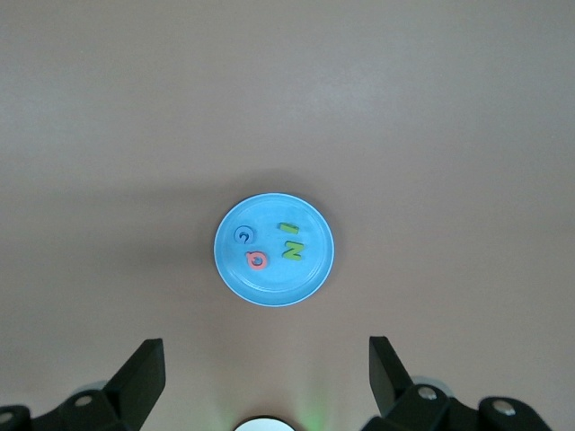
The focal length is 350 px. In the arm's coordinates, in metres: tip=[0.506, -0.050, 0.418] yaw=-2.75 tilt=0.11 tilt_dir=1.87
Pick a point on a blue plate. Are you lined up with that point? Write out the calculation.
Blue plate: at (274, 240)
Spot straight below the gripper: (282, 197)
Offset right in the image: about -0.015 m
Offset up in the image: about -0.076 m
Image right, in the arm's axes = (cos(yaw), sin(yaw)) = (cos(-2.75), sin(-2.75)) = (-0.924, -0.382)
Image up, in the arm's axes = (-sin(yaw), cos(yaw)) = (0.382, -0.924)
Move = offset right * image right + offset up * image up = -0.015 * (-0.924, -0.382) + (-0.076) * (0.382, -0.924) = (-0.015, 0.076) m
Goal = tip + move = (0.506, -0.050) + (-0.015, 0.076) = (0.491, 0.026) m
Distance to move = sqrt((-0.015)^2 + 0.076^2) = 0.077 m
Lined up (within 0.02 m)? 0.077 >= 0.02, so no
